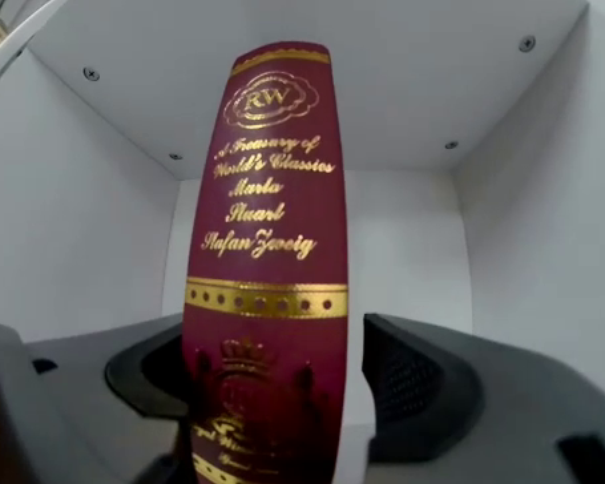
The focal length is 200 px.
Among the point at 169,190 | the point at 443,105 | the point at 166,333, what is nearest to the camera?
the point at 166,333

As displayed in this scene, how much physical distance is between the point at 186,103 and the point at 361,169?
7.24 inches

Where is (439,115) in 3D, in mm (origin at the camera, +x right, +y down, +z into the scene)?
(115, -100, 130)

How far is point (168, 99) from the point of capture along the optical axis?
112mm

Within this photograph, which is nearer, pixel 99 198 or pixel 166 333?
pixel 166 333

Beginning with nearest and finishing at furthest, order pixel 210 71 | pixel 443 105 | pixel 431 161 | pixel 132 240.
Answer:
1. pixel 210 71
2. pixel 443 105
3. pixel 132 240
4. pixel 431 161

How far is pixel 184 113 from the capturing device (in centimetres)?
13.0

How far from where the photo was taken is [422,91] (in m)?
0.111

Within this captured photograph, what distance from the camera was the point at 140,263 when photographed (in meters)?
0.180

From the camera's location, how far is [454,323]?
0.184 meters

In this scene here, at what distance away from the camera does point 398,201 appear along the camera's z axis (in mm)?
206

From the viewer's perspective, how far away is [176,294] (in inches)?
8.41

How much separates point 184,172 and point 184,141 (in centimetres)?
6.5

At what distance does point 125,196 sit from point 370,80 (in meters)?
0.238

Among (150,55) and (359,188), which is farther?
(359,188)

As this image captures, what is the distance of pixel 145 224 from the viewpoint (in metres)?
0.185

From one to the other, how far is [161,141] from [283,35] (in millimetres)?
159

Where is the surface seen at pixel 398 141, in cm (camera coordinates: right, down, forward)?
(9.3, -9.3, 16.9)

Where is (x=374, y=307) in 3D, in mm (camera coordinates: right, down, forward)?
(72, 66, 195)

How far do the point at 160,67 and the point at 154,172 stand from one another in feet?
0.449

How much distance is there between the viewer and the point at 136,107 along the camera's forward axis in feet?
0.366

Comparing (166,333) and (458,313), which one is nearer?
(166,333)

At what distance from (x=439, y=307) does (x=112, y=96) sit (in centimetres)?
35.8
